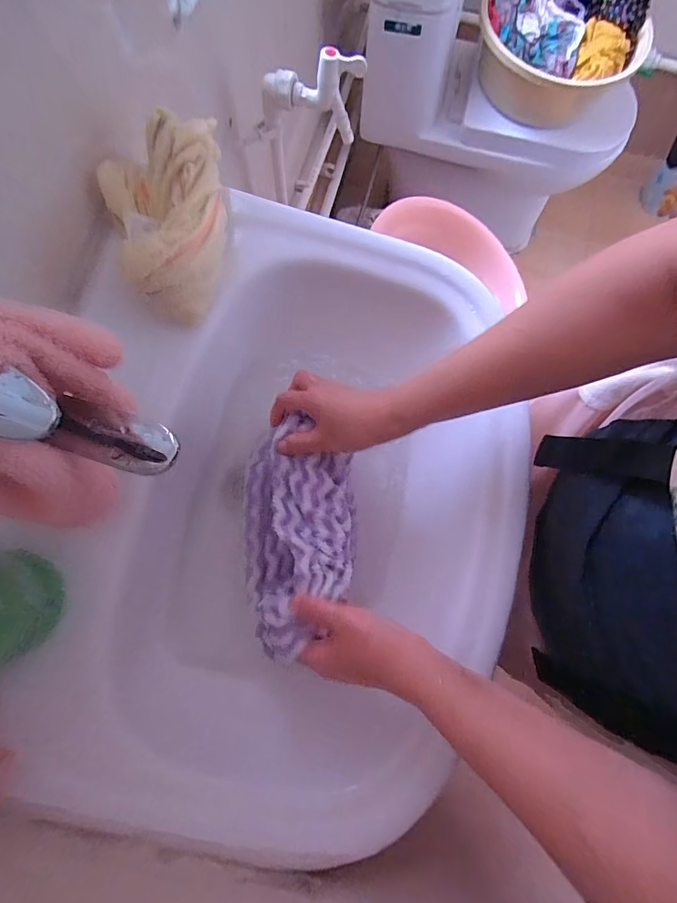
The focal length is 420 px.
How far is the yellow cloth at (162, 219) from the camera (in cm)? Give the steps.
Edge pixels: (157, 110), (184, 326)
True size ≈ 19.2 cm
Size in the image = √((184 - 157)² + (326 - 110)²) = 218 px
Depth = focal length × true size / size in the image = 420 × 19.2 / 218 = 37.0 cm
